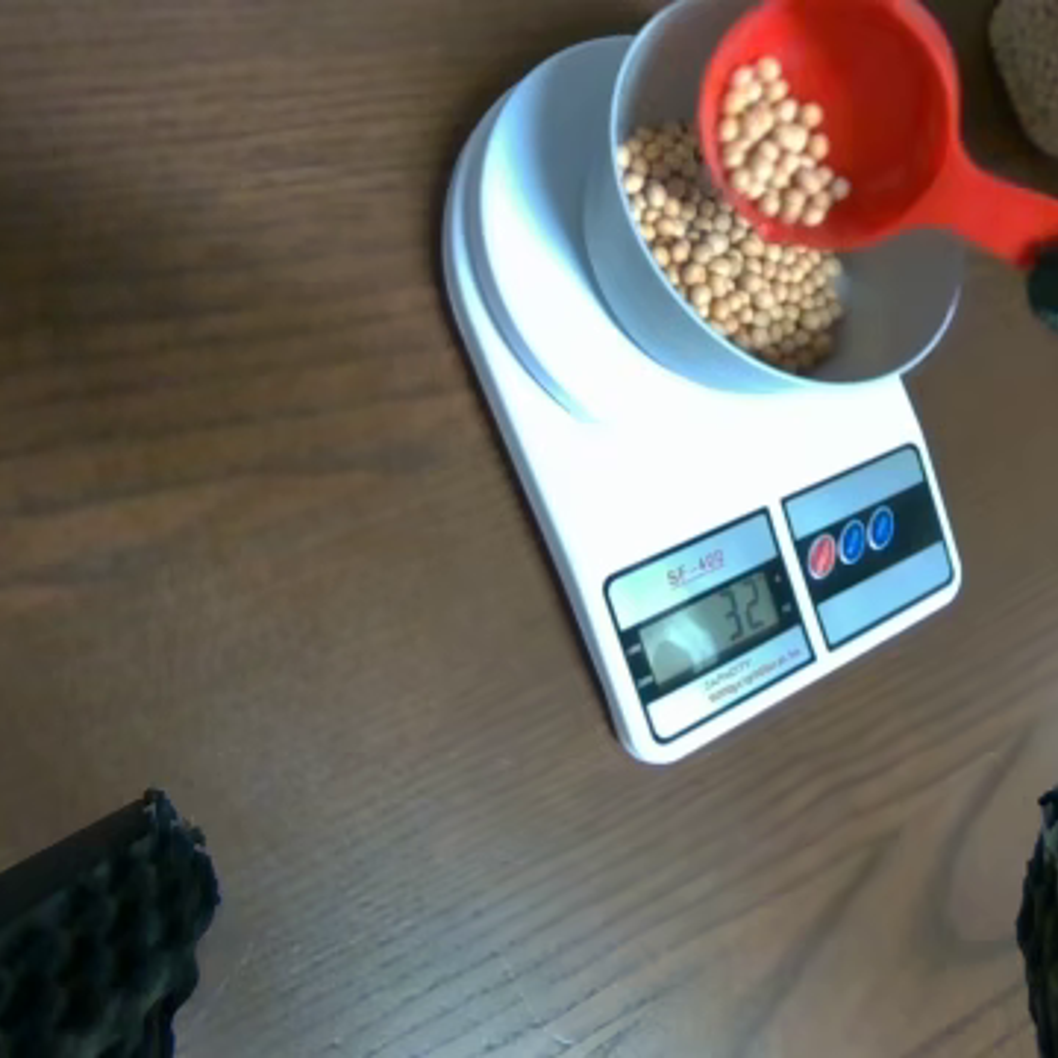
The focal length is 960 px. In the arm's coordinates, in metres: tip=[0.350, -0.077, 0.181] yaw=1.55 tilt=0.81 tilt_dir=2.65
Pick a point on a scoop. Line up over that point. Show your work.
Scoop: at (862, 48)
Going straight down, the gripper lands at: (316, 801)
Error right in the picture: about 0.096 m
Error up in the picture: about 0.184 m
Picture right, in the arm's axes = (cos(yaw), sin(yaw)) = (cos(1.55), sin(1.55)) = (0.021, 1.000)
Picture up, in the arm's axes = (-sin(yaw), cos(yaw)) = (-1.000, 0.021)
Move = error right * picture right + error up * picture up = 0.096 * (0.021, 1.000) + 0.184 * (-1.000, 0.021) = (-0.182, 0.100) m
Target = tip + move = (0.350, -0.077) + (-0.182, 0.100) = (0.168, 0.023) m
Distance to move = sqrt((-0.182)^2 + 0.100^2) = 0.208 m
Lined up to begin with (within 0.02 m)? 0.208 >= 0.02, so no
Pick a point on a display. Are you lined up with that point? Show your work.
Display: at (730, 615)
Going straight down, the gripper lands at: (316, 801)
Error right in the picture: about 0.123 m
Error up in the picture: about 0.059 m
Picture right, in the arm's axes = (cos(yaw), sin(yaw)) = (cos(1.55), sin(1.55)) = (0.021, 1.000)
Picture up, in the arm's axes = (-sin(yaw), cos(yaw)) = (-1.000, 0.021)
Move = error right * picture right + error up * picture up = 0.123 * (0.021, 1.000) + 0.059 * (-1.000, 0.021) = (-0.056, 0.124) m
Target = tip + move = (0.350, -0.077) + (-0.056, 0.124) = (0.294, 0.047) m
Distance to move = sqrt((-0.056)^2 + 0.124^2) = 0.136 m
Lined up (within 0.02 m)? 0.136 >= 0.02, so no
